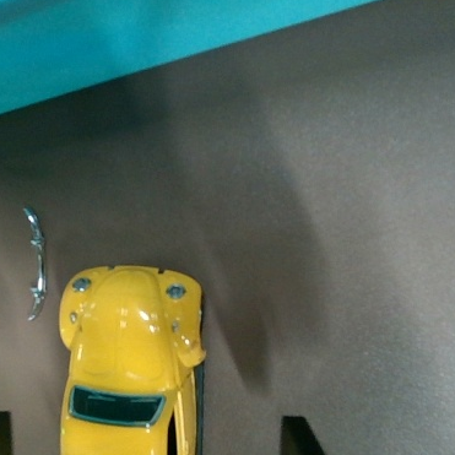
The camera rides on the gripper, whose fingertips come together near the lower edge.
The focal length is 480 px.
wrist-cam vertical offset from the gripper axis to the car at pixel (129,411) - Up: 0.018 metres
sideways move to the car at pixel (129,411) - Left: 0.004 metres
